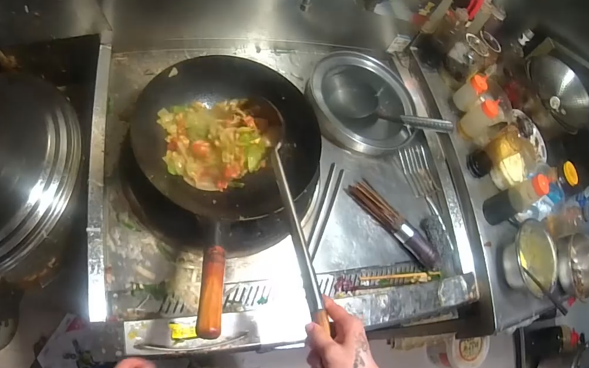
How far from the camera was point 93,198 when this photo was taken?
62.3cm

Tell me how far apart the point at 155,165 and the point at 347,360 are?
472 mm

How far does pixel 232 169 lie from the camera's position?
66.4 cm

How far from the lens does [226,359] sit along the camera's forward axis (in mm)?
1264

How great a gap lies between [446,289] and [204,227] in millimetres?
573

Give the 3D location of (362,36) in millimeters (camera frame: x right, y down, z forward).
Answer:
(237, -472, 1096)

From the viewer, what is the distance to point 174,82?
2.284 ft

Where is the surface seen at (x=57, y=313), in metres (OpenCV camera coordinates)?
(-0.895, 0.501, 1.110)

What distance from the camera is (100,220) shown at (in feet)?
2.021

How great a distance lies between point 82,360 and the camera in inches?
42.38

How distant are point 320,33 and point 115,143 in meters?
0.720

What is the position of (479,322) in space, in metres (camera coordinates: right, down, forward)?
(0.482, 0.323, 0.778)

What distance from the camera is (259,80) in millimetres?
740

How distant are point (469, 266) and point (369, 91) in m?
0.530

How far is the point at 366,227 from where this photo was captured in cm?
81.9

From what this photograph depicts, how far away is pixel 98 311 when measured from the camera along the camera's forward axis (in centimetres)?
55.0
